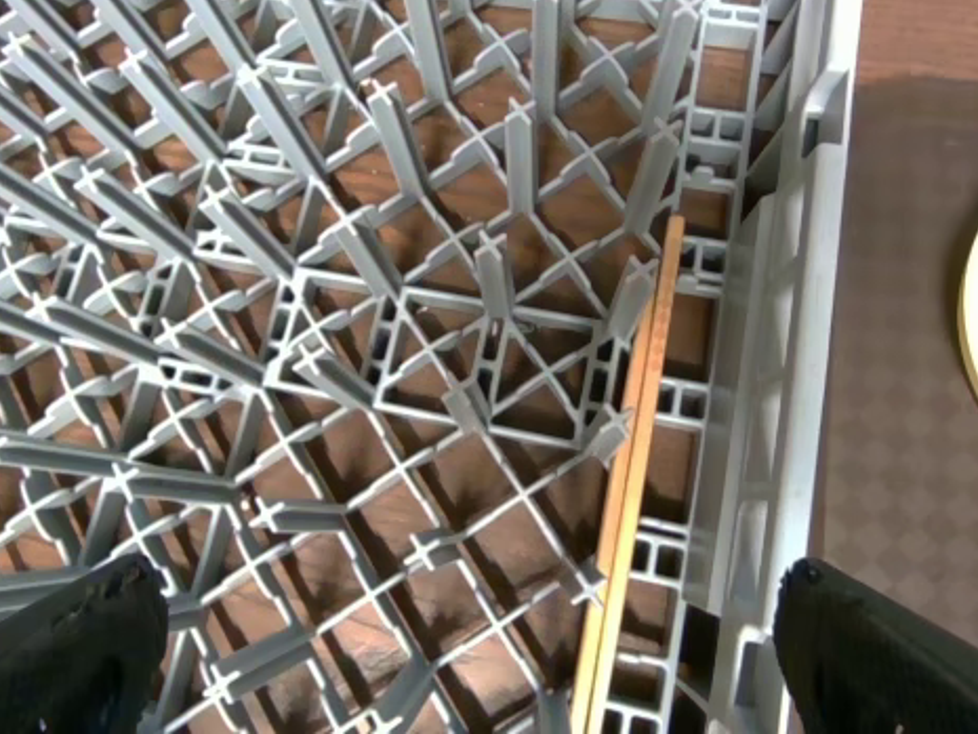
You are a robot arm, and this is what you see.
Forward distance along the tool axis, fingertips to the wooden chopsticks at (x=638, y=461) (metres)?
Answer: ~0.16 m.
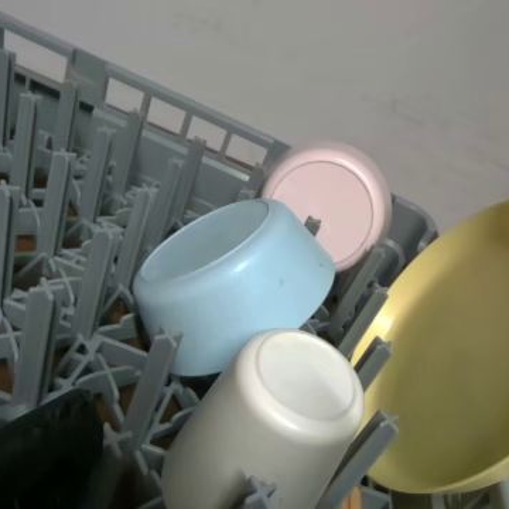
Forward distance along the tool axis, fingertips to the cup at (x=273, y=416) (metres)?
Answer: ~0.05 m.
